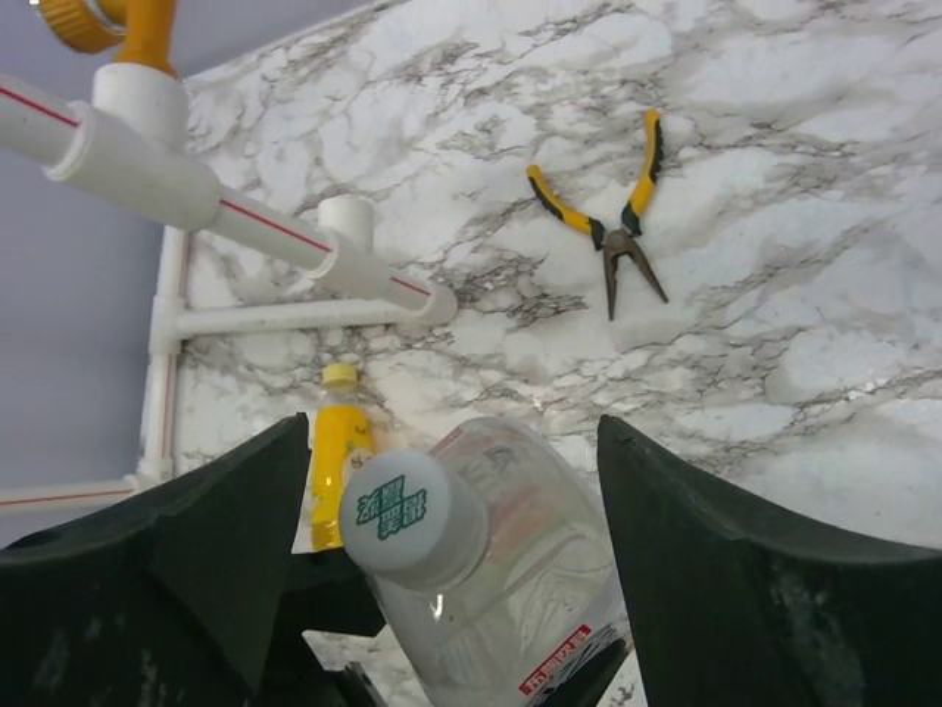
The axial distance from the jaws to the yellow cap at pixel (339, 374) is 25 cm.
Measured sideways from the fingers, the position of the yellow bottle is 11 cm to the left.
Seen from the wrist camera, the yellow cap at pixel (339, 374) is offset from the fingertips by 12 cm to the left.
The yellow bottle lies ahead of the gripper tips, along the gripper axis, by 19 cm.
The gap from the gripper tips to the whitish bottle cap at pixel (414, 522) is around 3 cm.
